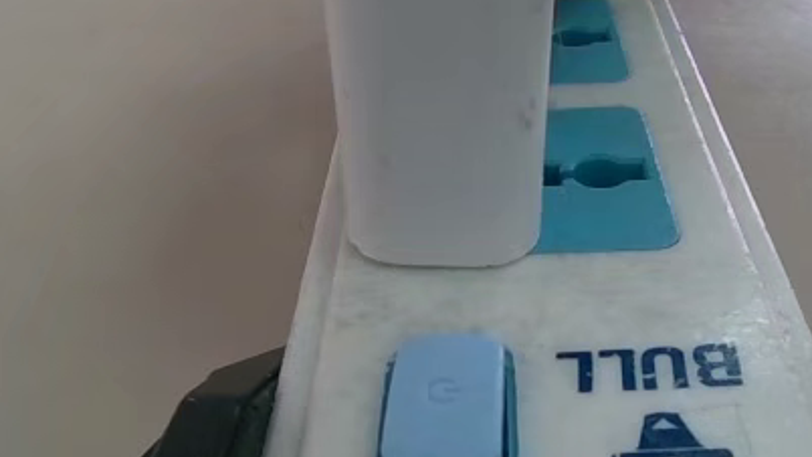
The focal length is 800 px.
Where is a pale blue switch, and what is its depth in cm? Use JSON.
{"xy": [445, 405], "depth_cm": 7.2}
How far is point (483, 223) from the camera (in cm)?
8.7
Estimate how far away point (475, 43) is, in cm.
7.6
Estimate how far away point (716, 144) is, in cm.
10.9
